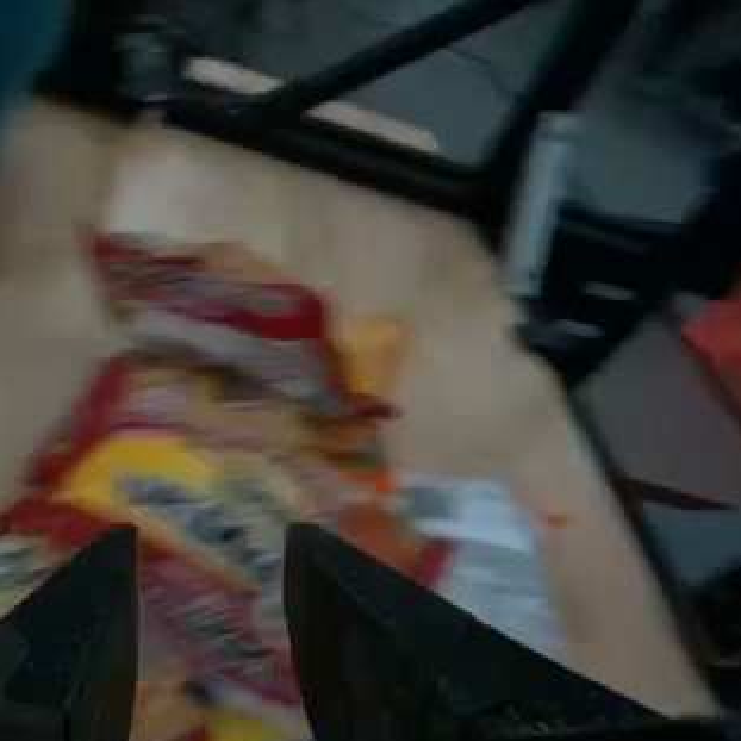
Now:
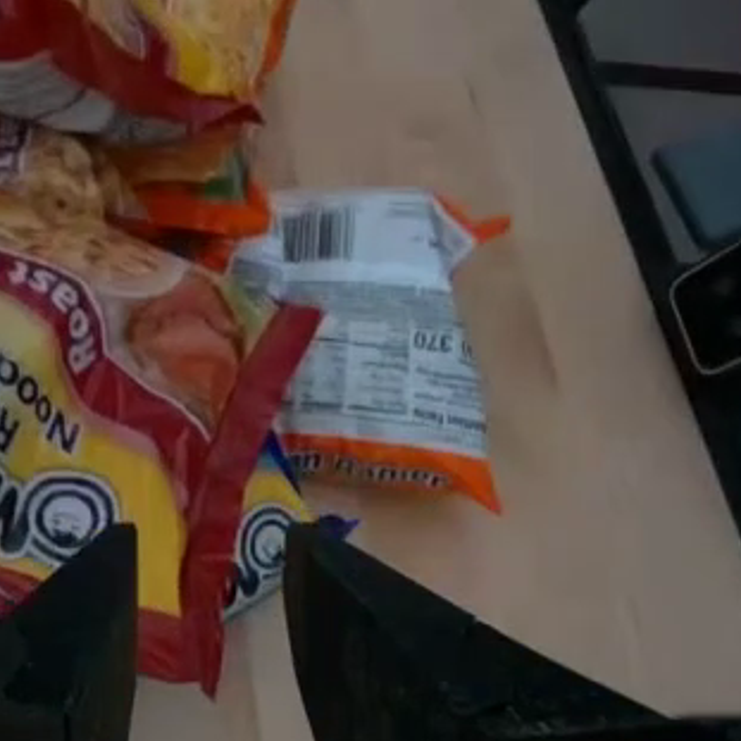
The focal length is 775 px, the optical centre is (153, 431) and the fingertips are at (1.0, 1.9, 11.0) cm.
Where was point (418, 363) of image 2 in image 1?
[515, 603]
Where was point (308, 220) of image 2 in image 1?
[428, 493]
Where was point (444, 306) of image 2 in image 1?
[530, 565]
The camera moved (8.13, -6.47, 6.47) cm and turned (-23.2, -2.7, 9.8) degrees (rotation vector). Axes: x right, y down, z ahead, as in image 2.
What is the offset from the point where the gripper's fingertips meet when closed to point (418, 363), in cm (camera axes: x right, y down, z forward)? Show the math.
Match in image 1: (515, 603)
Lens distortion: small
Corrected for the turn = (515, 603) rotated by (23.2, 2.7, -9.8) degrees = (562, 216)
Shift in y = 216 - 363 = -147 px
Pixels from centre = 216 - 431 = -215 px
Depth = (focal length · move down - pixels from centre · move ahead) / shift = (775 · (-6.47) - (-215) · 6.47) / (-147) = (-5014.25 - (-1391.05)) / (-147) = -3623.2 / (-147) = 24.6 cm
Right of the camera = (x - centre x) · depth / focal length = (418 - 153) · 24.6 / 775 = 8.4 cm
Down from the camera = (y - centre y) · depth / focal length = (363 - 431) · 24.6 / 775 = -2.2 cm
Offset = (right, down, depth) - fingertips = (8.4, -2.2, 24.6) - (1.0, 1.9, 11.0) = (7.4, -4.1, 13.6) cm
Would the fingertips close on that exact spot? no
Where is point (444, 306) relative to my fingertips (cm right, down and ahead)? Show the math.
Match in image 1: (530, 565)
Lens distortion: small
Corrected for the turn = (530, 565) rotated by (23.2, 2.7, -9.8) degrees = (579, 173)
Shift in x = 579 - 444 = 135 px
Pixels from centre = 579 - 153 = 426 px
Depth = (focal length · move right - pixels from centre · move ahead) / shift = (775 · 8.13 - 426 · 6.47) / 135 = (6300.75 - 2756.22) / 135 = 3544.53 / 135 = 26.3 cm
Right of the camera = (x - centre x) · depth / focal length = (444 - 153) · 26.3 / 775 = 9.9 cm
Down from the camera = (y - centre y) · depth / focal length = (306 - 431) · 26.3 / 775 = -4.2 cm
Offset = (right, down, depth) - fingertips = (9.9, -4.2, 26.3) - (1.0, 1.9, 11.0) = (8.9, -6.1, 15.3) cm
Would the fingertips close on that exact spot? no
